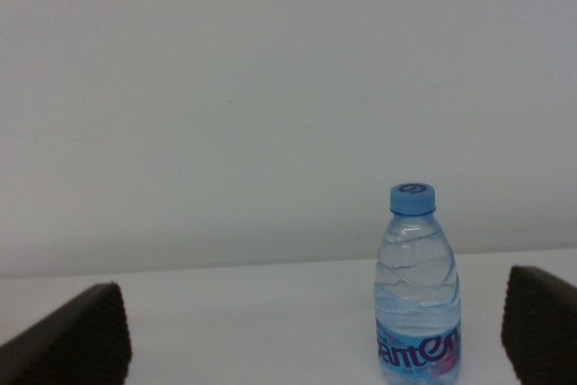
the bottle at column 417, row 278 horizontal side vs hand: right
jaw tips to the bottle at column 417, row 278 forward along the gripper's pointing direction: 20.1 cm
